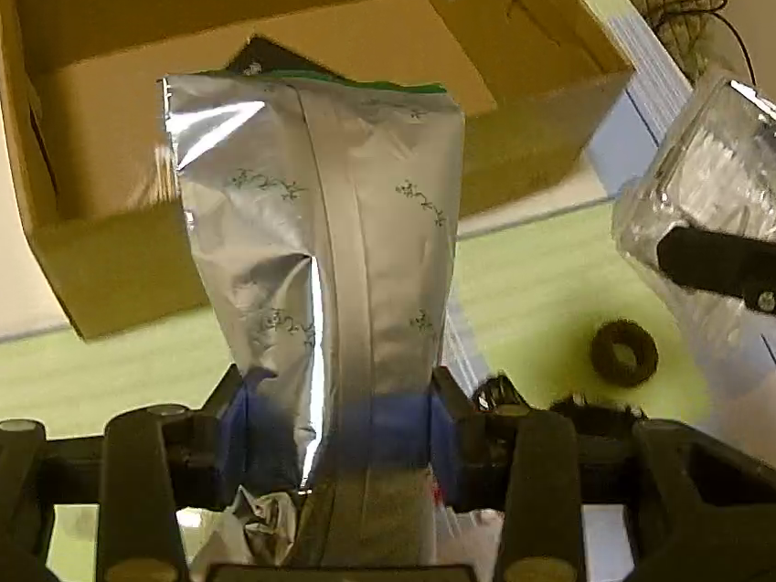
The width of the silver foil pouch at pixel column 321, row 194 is 5 cm.
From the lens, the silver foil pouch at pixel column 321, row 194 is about 14 cm away.
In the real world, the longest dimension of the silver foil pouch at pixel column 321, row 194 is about 8 cm.
